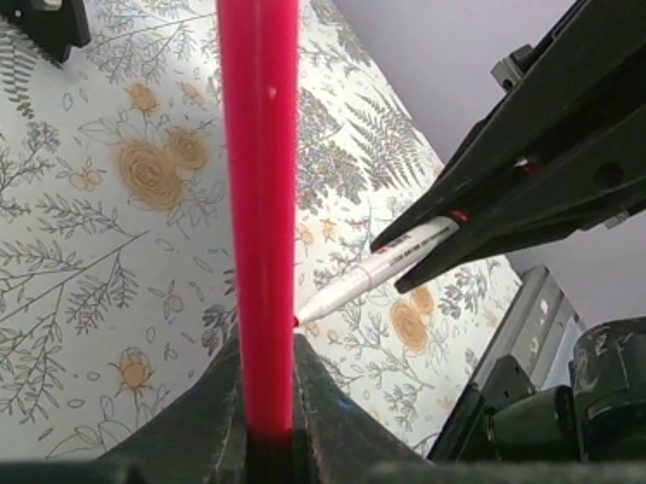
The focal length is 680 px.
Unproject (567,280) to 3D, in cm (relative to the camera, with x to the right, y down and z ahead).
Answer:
(25.7, 4.1, 72.9)

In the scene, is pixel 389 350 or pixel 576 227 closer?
pixel 576 227

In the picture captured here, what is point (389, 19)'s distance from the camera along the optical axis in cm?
71.0

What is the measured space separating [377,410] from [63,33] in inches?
10.98

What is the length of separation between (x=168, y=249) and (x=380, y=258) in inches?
6.33

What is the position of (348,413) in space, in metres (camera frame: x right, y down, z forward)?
(0.004, 0.025, 0.097)

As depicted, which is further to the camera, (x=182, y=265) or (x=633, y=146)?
(x=182, y=265)

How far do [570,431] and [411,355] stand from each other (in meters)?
0.11

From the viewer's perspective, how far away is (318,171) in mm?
499

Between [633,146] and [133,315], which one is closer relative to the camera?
[633,146]

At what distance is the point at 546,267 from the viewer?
28.99 inches

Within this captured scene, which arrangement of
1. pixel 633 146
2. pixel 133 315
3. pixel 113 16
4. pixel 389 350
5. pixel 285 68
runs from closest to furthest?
pixel 285 68 → pixel 633 146 → pixel 133 315 → pixel 113 16 → pixel 389 350

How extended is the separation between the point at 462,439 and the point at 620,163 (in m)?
0.30

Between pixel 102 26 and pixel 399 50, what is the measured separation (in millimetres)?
387

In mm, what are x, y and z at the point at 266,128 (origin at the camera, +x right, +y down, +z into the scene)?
(-5, -10, 63)

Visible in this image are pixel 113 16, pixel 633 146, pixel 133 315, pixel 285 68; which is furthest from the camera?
pixel 113 16

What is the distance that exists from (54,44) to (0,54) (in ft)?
0.10

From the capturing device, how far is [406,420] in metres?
0.43

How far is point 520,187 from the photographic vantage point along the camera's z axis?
0.23m

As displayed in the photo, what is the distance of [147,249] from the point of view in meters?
0.34

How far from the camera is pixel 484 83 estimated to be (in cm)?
69.2

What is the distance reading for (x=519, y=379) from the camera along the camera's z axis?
559 mm

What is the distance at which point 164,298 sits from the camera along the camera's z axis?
33.2 cm
